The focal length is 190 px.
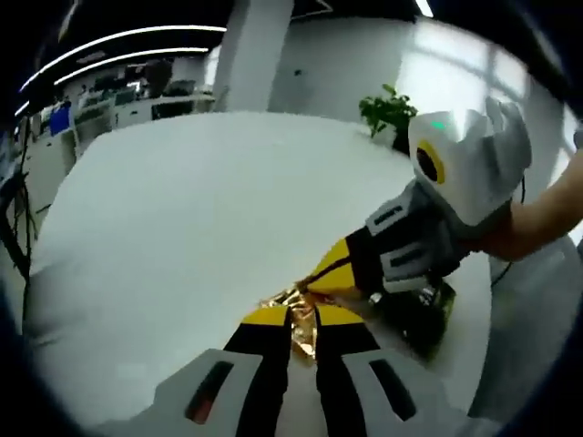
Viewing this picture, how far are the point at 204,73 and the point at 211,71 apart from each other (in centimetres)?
24.0

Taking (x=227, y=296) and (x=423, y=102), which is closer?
(x=227, y=296)

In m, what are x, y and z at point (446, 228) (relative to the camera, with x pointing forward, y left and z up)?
(0.101, -0.102, -0.007)

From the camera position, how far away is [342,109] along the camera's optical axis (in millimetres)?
2471

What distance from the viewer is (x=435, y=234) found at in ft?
0.349

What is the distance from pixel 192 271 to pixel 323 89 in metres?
3.168

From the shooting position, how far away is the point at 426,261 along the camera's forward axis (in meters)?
0.101

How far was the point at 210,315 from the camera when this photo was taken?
0.129m

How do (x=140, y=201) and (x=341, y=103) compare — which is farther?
(x=341, y=103)

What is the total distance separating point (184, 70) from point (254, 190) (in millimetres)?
5747

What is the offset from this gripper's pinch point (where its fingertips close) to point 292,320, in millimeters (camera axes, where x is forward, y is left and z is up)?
(15, 0, -32)

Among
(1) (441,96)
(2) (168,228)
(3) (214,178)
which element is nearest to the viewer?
(2) (168,228)

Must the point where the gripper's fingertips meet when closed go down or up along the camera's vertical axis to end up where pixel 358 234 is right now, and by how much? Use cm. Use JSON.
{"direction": "up", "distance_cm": 3.6}

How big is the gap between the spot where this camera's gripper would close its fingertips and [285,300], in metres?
0.036

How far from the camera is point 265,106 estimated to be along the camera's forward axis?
271.9 cm

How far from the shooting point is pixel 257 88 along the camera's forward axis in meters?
2.417

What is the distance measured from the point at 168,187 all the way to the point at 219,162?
4.83 inches

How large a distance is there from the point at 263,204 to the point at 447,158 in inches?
8.87

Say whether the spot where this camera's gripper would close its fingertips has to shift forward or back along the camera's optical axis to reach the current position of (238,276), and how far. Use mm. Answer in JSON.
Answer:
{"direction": "forward", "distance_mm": 41}

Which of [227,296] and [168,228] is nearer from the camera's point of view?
[227,296]

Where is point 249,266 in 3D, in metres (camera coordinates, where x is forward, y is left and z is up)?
(0.176, 0.044, -0.047)

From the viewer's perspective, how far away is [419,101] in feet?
5.546

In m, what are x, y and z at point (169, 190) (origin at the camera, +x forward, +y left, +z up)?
(0.246, 0.190, 0.040)

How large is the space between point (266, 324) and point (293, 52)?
12.846 feet

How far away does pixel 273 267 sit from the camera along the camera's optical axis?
182mm

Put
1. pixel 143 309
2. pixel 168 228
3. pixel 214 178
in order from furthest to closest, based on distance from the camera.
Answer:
pixel 214 178 → pixel 168 228 → pixel 143 309

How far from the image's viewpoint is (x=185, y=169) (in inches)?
11.88
